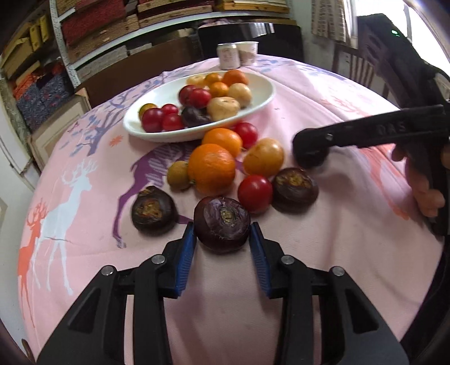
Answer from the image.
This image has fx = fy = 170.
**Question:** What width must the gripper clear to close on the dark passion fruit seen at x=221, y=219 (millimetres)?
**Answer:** 38 millimetres

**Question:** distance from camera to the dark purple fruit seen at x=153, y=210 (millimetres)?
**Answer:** 136 millimetres

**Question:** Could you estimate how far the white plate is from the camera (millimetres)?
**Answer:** 256 millimetres

